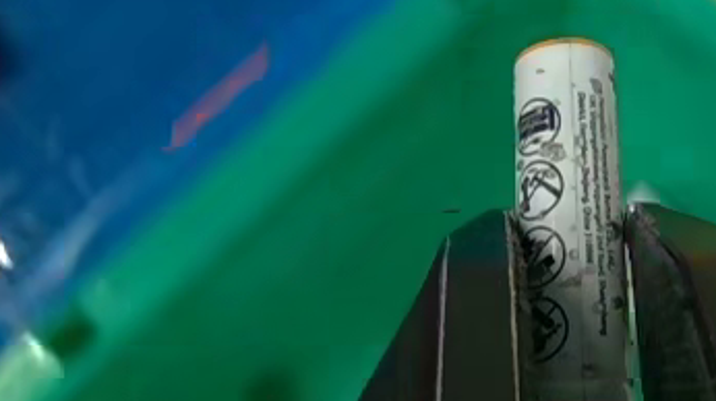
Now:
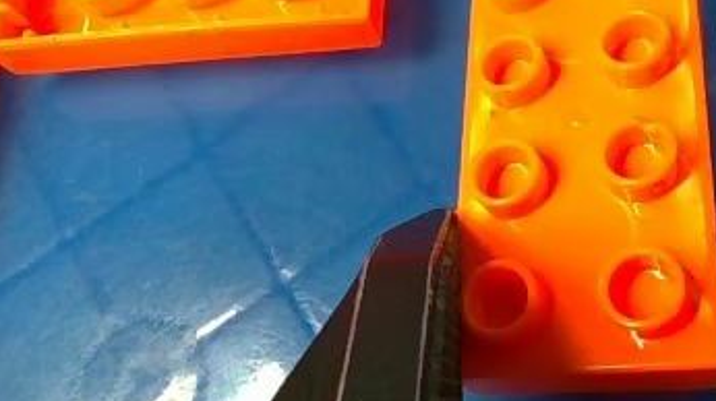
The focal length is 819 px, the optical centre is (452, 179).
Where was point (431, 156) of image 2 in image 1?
out of view
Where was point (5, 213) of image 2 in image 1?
out of view
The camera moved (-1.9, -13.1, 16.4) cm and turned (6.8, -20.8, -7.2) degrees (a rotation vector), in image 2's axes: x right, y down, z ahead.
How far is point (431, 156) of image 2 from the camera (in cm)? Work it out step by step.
Match in image 1: out of view, so can't triangulate
Depth by eye ≈ 11.2 cm
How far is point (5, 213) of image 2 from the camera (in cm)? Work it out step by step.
Match in image 1: out of view, so can't triangulate
Depth by eye ≈ 12.5 cm
